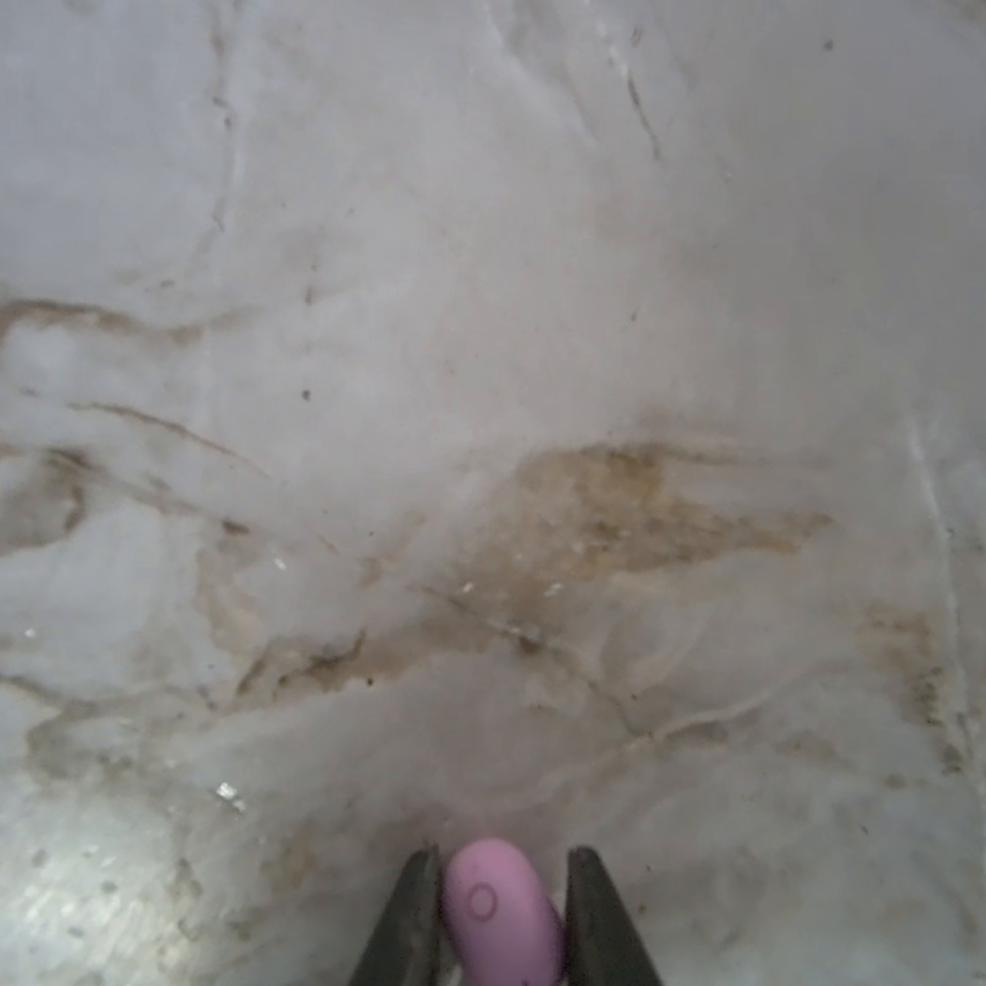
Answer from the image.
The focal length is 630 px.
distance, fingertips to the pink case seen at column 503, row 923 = 0.8 cm
